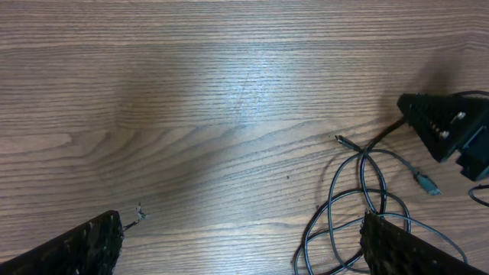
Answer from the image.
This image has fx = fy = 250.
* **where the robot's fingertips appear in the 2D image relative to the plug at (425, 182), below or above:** Below.
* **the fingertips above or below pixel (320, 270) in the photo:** Above.
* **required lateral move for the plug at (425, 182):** Right.
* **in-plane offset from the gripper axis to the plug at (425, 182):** 0.239m right, 0.125m down.
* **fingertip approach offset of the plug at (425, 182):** 0.197m.
